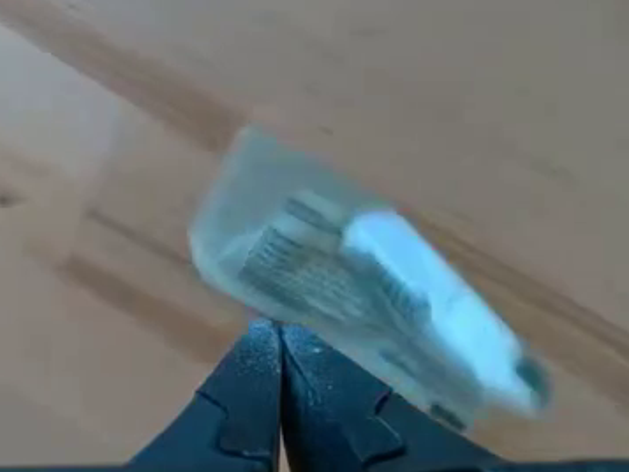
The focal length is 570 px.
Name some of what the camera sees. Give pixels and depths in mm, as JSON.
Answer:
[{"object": "packet", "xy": [363, 286], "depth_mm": 113}]

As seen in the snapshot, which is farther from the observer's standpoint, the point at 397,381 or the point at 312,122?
the point at 397,381

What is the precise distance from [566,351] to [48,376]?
12.2 centimetres

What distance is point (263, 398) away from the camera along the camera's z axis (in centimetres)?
7.3

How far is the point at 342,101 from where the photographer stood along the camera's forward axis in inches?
3.87

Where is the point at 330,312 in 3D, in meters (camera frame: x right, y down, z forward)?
(0.003, 0.015, 0.117)

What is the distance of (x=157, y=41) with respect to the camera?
3.91 inches

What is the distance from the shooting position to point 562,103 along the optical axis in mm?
93

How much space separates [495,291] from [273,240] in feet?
0.14

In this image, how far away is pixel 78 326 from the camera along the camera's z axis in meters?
0.13

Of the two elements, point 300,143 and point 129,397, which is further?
point 129,397

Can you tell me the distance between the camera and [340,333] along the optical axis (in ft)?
0.39

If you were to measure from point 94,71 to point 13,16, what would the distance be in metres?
0.02

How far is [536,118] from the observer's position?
0.10 meters

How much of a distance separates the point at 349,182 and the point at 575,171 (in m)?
0.04

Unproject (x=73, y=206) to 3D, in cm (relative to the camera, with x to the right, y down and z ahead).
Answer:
(-5.2, -0.6, 11.8)

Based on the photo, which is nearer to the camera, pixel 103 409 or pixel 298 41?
pixel 298 41

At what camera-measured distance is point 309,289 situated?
116mm
